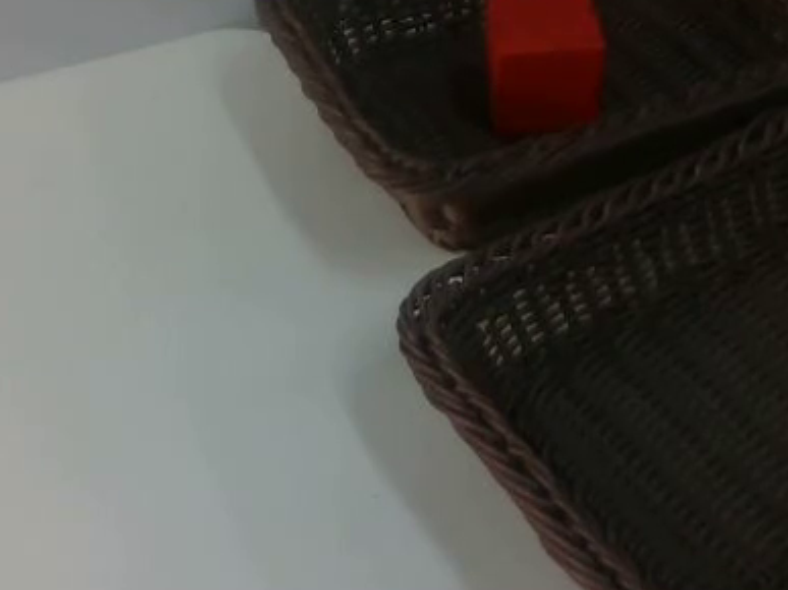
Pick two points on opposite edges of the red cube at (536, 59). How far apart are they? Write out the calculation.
Real size ≈ 5.2 cm
Edges: (490, 61), (604, 57)
Apparent size = √((604 − 490)² + (61 − 57)²) = 114 px
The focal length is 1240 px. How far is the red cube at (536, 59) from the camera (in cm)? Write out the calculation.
Distance = focal length × real size / apparent size = 1240 × 5.2 / 114 = 56.6 cm
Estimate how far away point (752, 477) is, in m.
0.477
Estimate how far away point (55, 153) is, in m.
0.636
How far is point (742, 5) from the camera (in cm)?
67.1
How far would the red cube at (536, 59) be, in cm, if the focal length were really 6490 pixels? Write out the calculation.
Distance = focal length × real size / apparent size = 6490 × 5.2 / 114 = 296.0 cm
